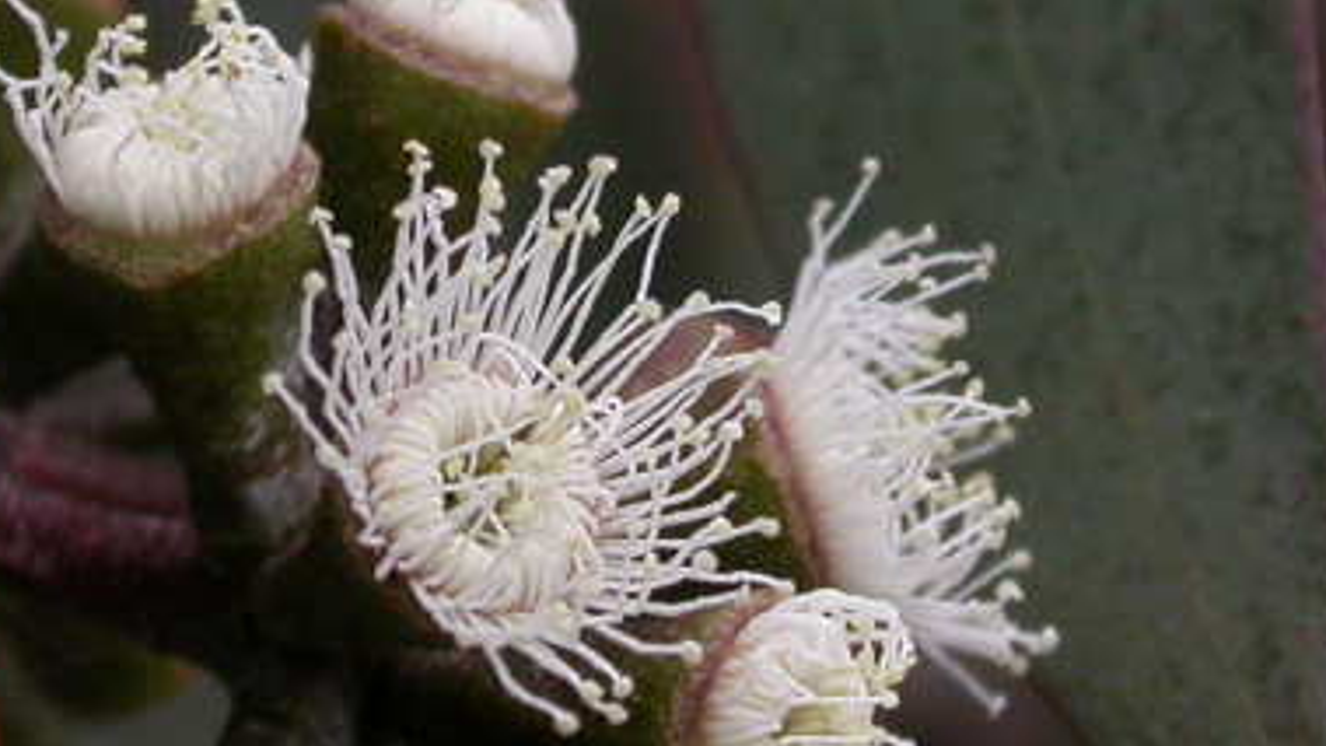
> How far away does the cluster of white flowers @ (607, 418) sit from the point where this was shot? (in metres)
Depth: 0.125m.
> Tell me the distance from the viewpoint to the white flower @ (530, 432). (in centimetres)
About 12.3cm from the camera.
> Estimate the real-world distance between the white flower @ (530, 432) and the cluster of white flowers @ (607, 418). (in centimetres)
Just about 0.3cm.
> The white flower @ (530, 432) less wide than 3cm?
Yep
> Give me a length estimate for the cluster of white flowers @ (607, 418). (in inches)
close to 1.2in
